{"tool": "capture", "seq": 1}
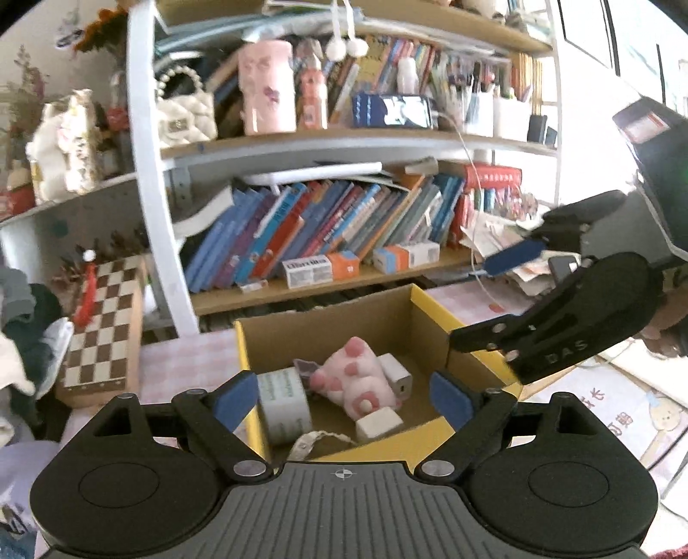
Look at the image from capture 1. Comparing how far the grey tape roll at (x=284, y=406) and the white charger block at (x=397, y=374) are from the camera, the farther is the white charger block.
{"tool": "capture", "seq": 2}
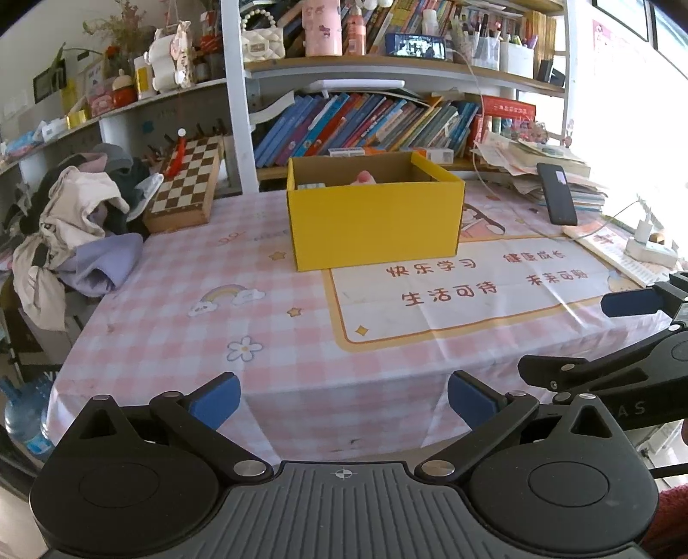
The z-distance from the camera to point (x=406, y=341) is 327 mm.
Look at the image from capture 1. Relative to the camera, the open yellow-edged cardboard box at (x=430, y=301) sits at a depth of 387 mm.
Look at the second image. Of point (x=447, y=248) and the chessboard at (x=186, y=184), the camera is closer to point (x=447, y=248).
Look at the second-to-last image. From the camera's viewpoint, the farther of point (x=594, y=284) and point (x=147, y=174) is point (x=147, y=174).
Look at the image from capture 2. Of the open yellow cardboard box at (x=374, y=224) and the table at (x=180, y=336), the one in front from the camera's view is the table.
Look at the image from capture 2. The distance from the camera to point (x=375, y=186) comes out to 381 mm.
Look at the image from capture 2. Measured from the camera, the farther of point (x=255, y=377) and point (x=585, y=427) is point (x=255, y=377).
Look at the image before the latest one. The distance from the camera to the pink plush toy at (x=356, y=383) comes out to 342 mm.
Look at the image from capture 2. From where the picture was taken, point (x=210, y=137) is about 689 mm away.
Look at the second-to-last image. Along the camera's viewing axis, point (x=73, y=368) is 350 mm out.
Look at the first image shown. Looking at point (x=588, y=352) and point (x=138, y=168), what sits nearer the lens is point (x=588, y=352).
